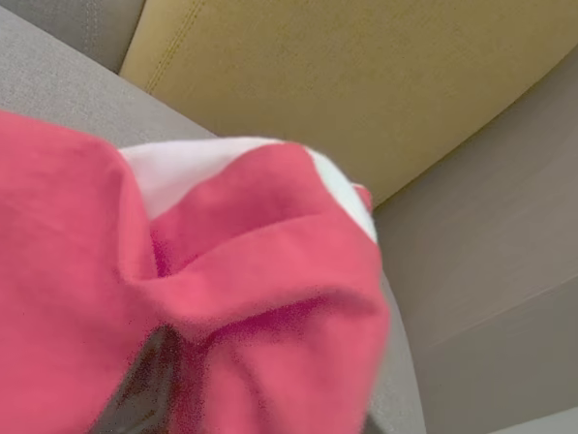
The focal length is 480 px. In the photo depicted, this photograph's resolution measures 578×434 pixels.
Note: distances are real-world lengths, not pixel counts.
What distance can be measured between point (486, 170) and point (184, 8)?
309 mm

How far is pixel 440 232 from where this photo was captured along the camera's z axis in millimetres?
495

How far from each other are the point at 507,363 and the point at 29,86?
0.452m

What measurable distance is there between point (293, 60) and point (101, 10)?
206 millimetres

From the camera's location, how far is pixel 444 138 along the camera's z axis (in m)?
0.491

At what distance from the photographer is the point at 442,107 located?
0.466 metres

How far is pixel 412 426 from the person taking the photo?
351 mm

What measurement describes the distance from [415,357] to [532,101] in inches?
10.17

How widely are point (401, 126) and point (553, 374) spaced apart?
0.286 meters

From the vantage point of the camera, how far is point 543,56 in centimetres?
44.1

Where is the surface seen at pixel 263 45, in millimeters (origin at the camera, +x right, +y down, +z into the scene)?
(-22, -137, 414)

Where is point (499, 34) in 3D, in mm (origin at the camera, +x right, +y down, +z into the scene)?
(162, -140, 422)

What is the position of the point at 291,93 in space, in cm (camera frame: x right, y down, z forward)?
(0.1, -10.5, 44.3)

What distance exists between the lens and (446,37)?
0.419m

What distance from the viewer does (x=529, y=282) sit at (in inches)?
15.84

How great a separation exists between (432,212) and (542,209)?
111mm

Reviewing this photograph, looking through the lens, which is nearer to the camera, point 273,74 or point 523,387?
point 273,74

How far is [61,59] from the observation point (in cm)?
31.3

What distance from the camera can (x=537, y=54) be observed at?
0.438 metres
